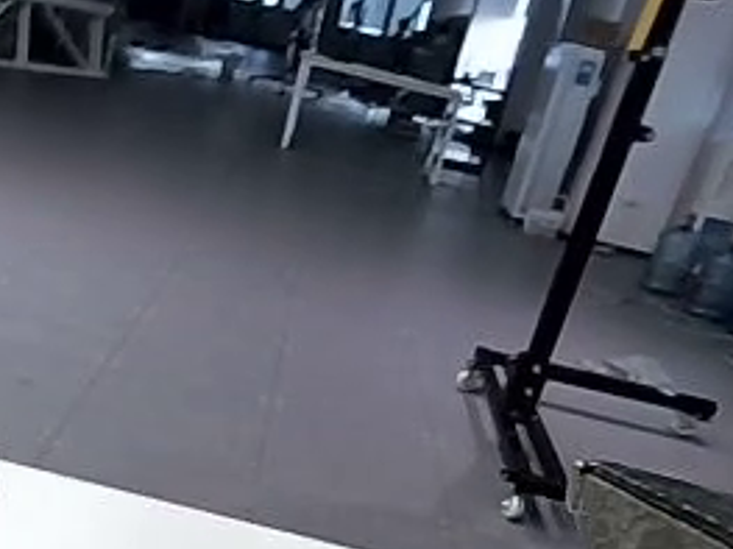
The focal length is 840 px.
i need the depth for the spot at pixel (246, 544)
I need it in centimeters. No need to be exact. 44cm.
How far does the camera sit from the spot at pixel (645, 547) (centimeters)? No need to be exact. 8cm.
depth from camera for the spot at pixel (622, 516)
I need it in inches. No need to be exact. 3in.
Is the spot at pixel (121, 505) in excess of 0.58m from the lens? No.
